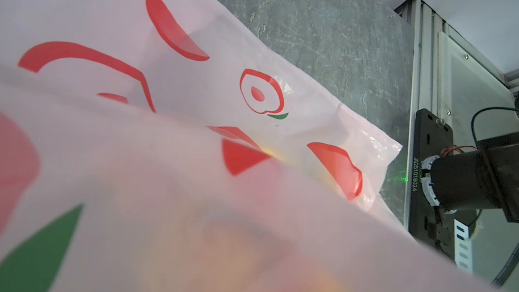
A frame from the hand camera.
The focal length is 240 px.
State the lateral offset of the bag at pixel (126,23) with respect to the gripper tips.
Just about 10.5 centimetres to the left.
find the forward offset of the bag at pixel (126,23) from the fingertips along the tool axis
The bag at pixel (126,23): 16.5 centimetres.
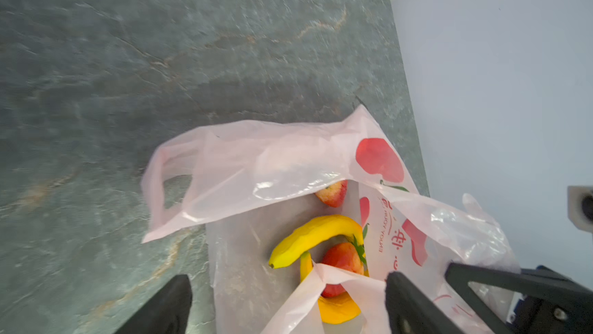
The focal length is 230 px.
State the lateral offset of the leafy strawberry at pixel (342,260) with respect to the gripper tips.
Just about 8.4 centimetres to the right.
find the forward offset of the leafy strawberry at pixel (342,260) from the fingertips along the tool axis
The leafy strawberry at pixel (342,260): 16.3 centimetres.
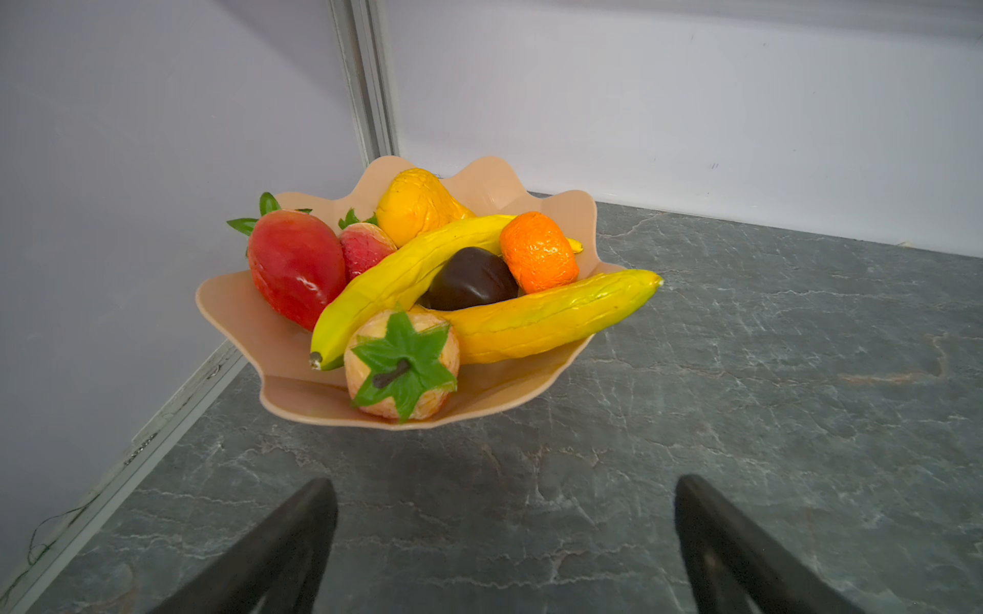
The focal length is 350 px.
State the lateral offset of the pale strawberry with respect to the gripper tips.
Just about 3.6 centimetres to the left.
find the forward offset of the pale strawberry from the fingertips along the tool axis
The pale strawberry: 4.5 centimetres.
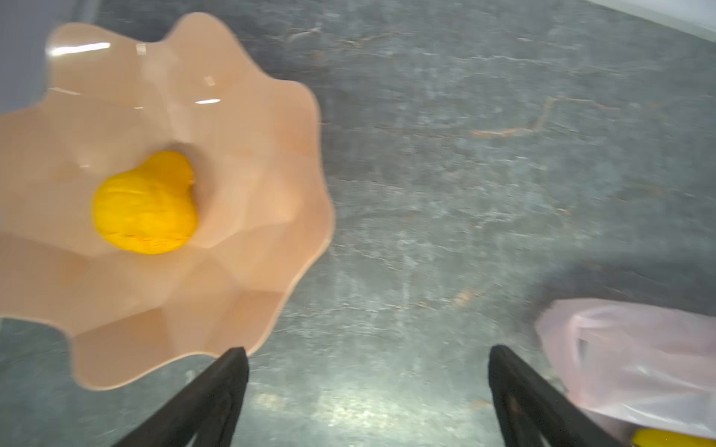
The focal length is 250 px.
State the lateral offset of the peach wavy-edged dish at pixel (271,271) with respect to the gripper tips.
Just about 7.6 centimetres to the left.
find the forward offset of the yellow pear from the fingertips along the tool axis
The yellow pear: 11.0 centimetres.
